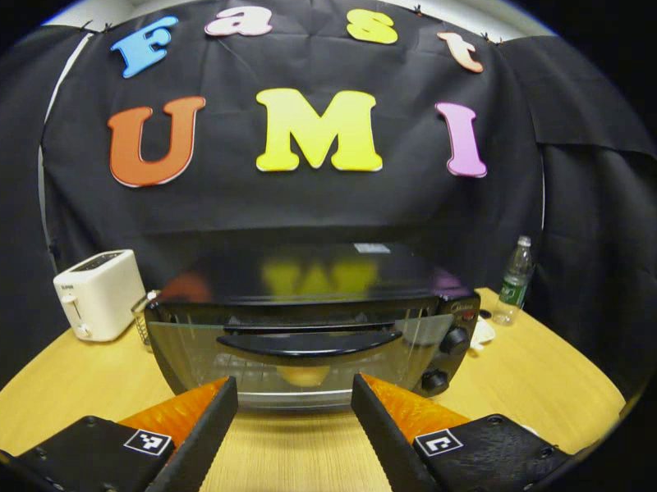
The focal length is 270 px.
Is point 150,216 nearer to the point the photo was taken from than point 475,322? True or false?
false
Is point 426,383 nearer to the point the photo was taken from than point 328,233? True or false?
true
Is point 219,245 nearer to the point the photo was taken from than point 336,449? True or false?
false
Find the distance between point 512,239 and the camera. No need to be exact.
around 706 mm
